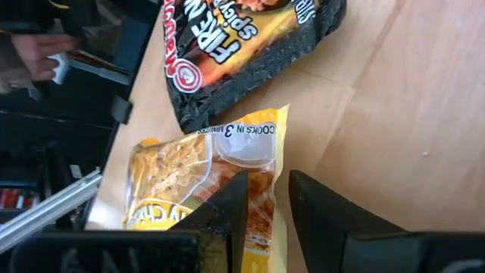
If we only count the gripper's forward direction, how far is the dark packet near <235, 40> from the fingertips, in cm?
4.1 cm
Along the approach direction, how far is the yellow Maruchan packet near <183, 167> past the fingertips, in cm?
1.5 cm
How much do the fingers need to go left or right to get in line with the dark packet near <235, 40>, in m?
left 0.015 m
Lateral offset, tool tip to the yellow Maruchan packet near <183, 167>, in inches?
left 1.6 in
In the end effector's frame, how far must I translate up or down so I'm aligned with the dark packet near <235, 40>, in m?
up 0.059 m
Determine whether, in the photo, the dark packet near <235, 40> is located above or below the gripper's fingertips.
above
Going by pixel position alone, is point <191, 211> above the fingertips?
no
